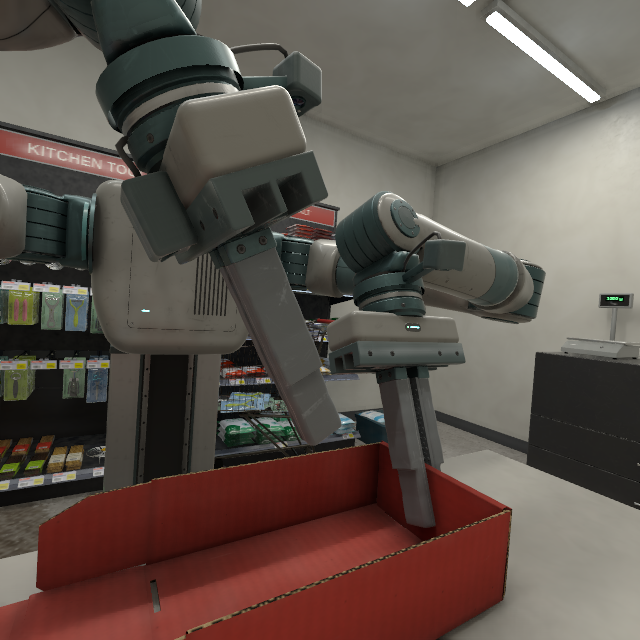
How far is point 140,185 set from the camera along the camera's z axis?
0.160 metres

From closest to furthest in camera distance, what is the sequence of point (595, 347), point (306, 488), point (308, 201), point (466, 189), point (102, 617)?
point (308, 201) → point (102, 617) → point (306, 488) → point (595, 347) → point (466, 189)

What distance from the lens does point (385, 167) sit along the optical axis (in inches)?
138.75

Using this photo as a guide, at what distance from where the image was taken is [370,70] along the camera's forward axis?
2425 millimetres

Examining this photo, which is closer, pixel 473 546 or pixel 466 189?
pixel 473 546

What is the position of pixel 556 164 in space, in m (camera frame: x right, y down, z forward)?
(1.875, -1.233, 2.828)

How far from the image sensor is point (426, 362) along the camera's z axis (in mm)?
321

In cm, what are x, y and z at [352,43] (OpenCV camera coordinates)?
(20.0, -170.1, 219.5)

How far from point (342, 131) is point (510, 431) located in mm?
3027

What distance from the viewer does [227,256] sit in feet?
0.594

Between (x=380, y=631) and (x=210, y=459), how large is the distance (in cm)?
77.2

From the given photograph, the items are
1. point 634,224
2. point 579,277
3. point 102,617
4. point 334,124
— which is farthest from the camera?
point 334,124

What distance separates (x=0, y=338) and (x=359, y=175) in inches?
116.86

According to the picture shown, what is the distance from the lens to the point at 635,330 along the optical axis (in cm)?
235.7

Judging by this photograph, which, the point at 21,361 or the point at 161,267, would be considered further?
the point at 21,361

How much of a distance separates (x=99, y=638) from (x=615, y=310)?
118.30 inches

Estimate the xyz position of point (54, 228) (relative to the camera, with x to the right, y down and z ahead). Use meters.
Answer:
(-0.418, -0.144, 0.561)

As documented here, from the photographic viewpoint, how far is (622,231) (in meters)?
2.442

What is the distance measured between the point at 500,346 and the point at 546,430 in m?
1.052

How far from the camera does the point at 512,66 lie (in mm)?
2295

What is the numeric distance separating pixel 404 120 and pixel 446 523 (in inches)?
131.92

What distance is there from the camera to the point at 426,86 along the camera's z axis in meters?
2.551

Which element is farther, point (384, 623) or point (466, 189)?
point (466, 189)
